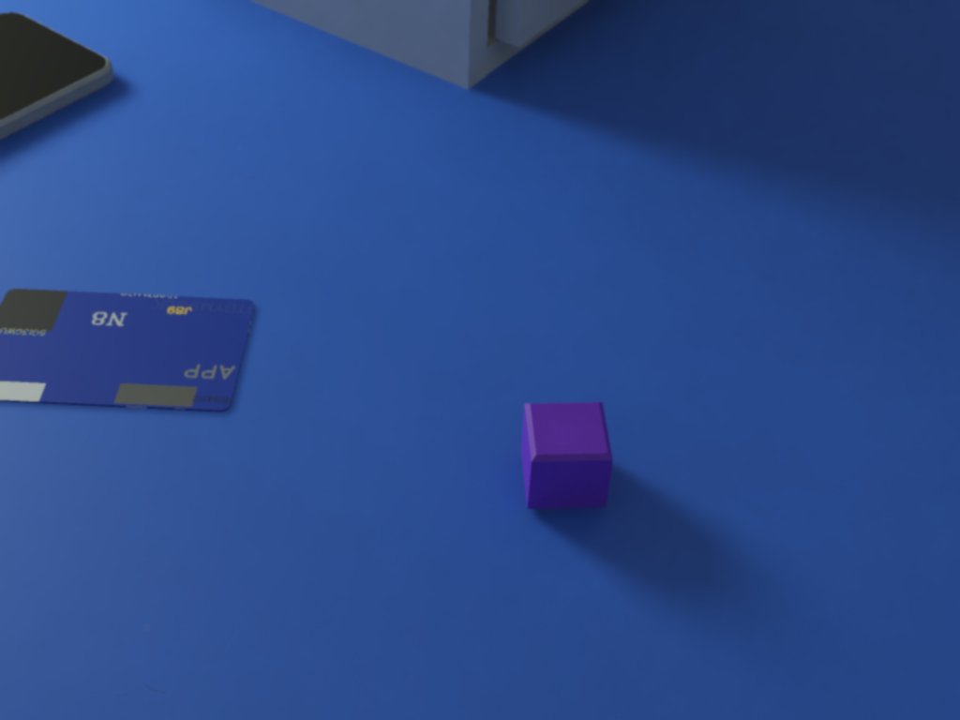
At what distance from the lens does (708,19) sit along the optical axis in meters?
0.619

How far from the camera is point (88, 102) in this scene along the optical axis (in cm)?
55.3

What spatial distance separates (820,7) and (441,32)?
192 millimetres

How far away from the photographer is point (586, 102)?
0.564m

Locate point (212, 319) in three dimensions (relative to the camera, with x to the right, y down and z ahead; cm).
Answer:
(-9.1, -1.4, 45.6)

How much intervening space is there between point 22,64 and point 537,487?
31.0 cm

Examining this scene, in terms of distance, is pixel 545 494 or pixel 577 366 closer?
pixel 545 494

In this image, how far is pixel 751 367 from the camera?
448mm

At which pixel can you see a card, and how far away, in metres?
(121,349), 0.444 metres

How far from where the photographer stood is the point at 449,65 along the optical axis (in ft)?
1.861

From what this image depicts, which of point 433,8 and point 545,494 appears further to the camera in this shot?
point 433,8

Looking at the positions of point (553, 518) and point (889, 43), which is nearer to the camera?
point (553, 518)

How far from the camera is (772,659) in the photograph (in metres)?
0.363

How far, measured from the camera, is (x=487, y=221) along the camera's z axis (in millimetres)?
502

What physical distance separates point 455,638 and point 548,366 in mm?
113

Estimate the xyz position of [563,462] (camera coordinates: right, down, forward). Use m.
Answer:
(0.024, 0.029, 0.385)

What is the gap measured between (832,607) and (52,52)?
1.283 feet

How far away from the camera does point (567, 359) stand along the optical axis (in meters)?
0.448
